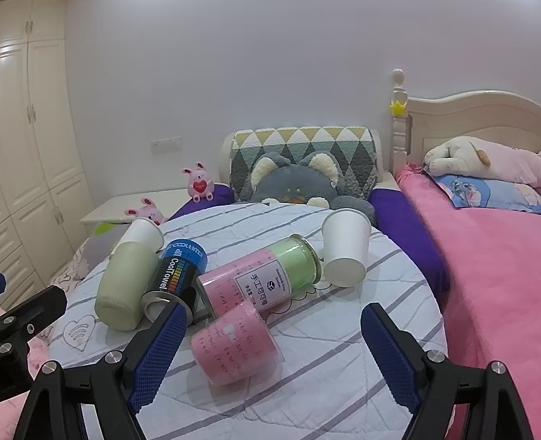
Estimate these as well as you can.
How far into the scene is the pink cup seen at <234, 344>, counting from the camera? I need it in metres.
0.18 metres

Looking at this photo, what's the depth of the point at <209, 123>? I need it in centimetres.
126 centimetres

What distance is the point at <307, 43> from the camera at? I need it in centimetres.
96 centimetres

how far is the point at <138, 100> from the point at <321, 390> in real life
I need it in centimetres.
164 centimetres

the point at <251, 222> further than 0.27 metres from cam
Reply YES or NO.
YES

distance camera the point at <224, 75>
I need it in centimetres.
112 centimetres

